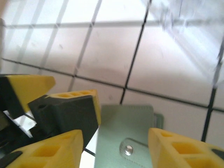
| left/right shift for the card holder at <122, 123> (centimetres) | right: 1 |
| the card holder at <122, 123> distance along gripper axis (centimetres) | 7 |
